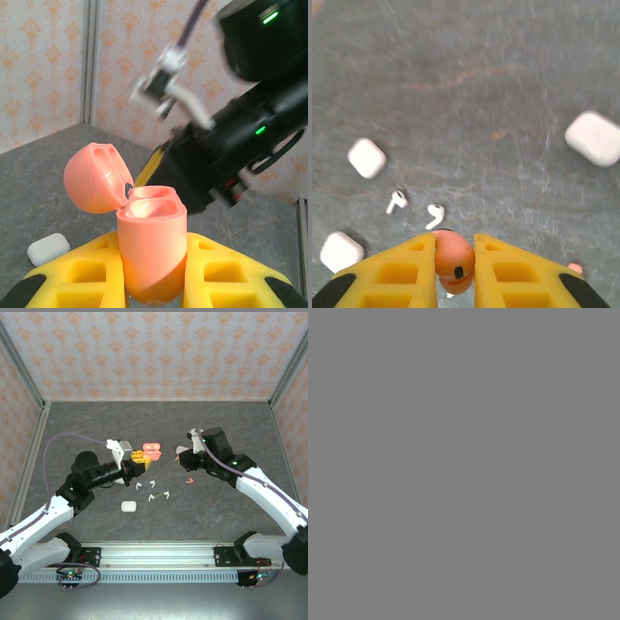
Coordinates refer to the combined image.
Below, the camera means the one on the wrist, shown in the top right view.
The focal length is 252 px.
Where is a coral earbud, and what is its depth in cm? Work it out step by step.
Pixel: (454, 253)
Opposite edges: (453, 230), (457, 293)
Apparent size = √((457 - 453)² + (293 - 230)²) = 63 px
Physical size ≈ 2.2 cm
Depth = focal length × physical size / apparent size = 252 × 2.2 / 63 = 8.8 cm
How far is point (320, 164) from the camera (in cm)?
41.0
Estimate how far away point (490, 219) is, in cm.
28.8
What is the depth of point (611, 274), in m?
0.233
